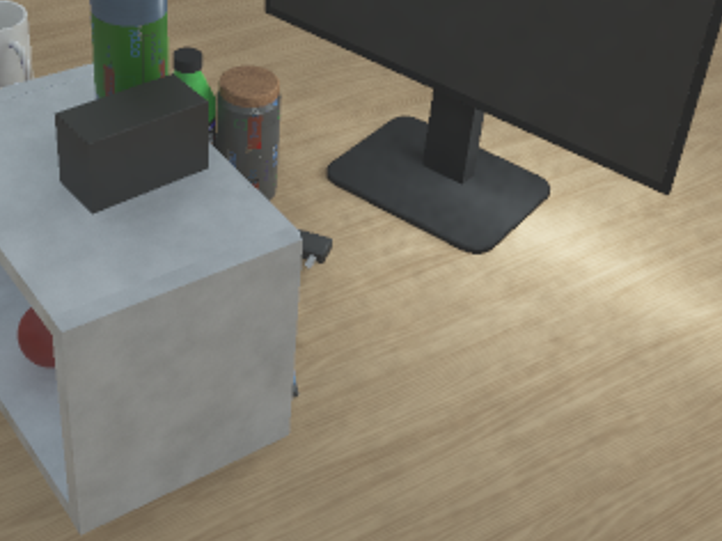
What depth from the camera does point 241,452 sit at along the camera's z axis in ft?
3.49

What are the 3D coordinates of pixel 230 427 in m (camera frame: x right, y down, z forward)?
(-0.109, 0.131, 1.033)

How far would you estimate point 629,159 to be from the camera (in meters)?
1.21

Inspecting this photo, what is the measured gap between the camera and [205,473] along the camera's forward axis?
1049mm

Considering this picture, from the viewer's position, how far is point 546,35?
119.8cm

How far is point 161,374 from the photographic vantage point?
93.9cm

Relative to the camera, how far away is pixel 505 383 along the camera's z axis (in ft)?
3.81

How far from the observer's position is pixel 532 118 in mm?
1260

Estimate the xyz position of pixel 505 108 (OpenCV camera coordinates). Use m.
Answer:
(0.152, -0.170, 1.276)

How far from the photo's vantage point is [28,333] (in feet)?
3.52

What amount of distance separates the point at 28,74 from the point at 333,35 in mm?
349
